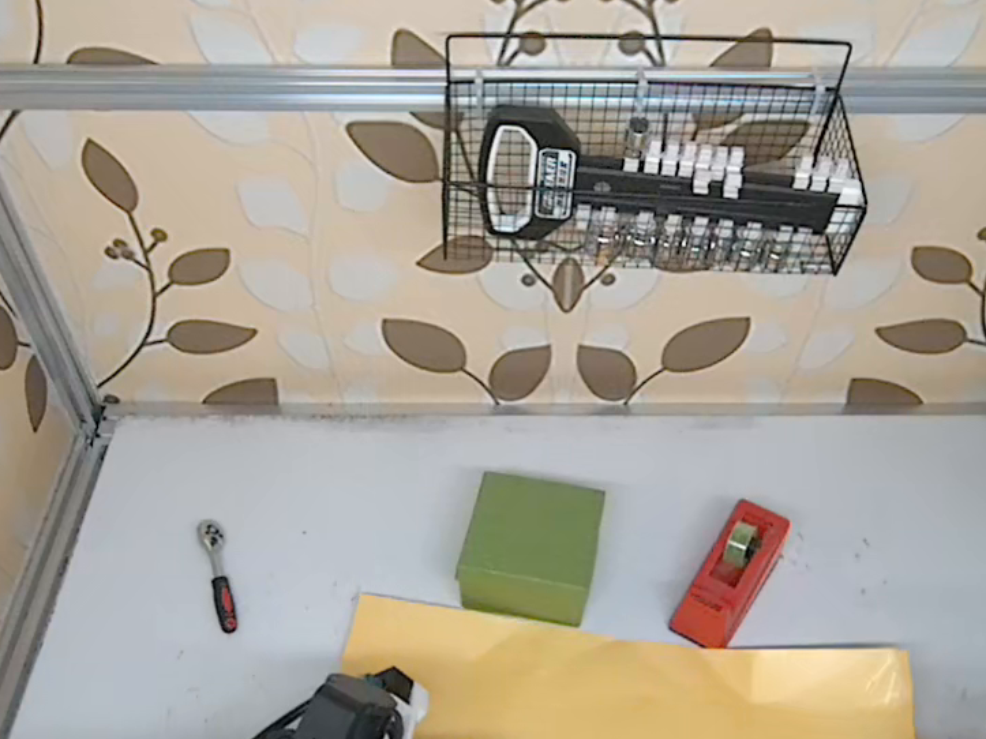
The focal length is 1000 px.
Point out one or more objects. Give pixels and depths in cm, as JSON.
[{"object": "black socket set holder", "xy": [536, 176], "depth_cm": 85.2}, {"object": "small red-handled ratchet wrench", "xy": [212, 536], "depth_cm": 109.2}]
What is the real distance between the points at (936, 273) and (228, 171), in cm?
76.5
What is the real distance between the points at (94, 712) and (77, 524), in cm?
25.0
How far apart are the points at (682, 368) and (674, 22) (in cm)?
41.5
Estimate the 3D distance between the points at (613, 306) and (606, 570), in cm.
30.3
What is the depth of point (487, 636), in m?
1.019
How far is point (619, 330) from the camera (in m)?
1.168
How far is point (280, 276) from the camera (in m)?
1.113
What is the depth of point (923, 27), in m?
0.898
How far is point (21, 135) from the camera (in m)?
0.992
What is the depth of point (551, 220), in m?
0.893
